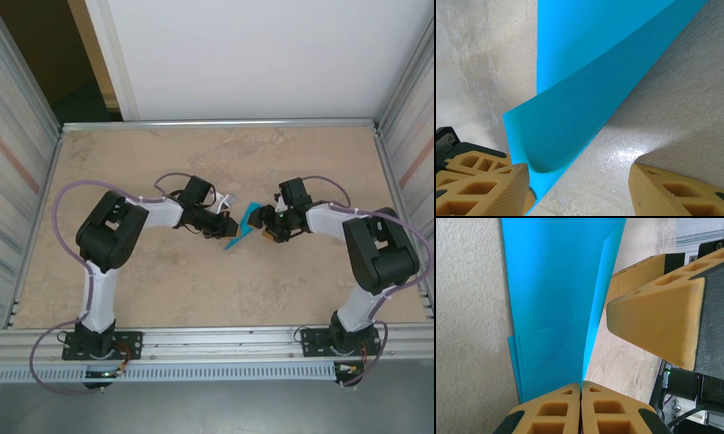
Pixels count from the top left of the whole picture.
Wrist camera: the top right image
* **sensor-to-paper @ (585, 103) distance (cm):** 8.0
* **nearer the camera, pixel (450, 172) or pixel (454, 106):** pixel (450, 172)
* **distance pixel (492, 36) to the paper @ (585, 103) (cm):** 10.8
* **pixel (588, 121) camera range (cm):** 8.5
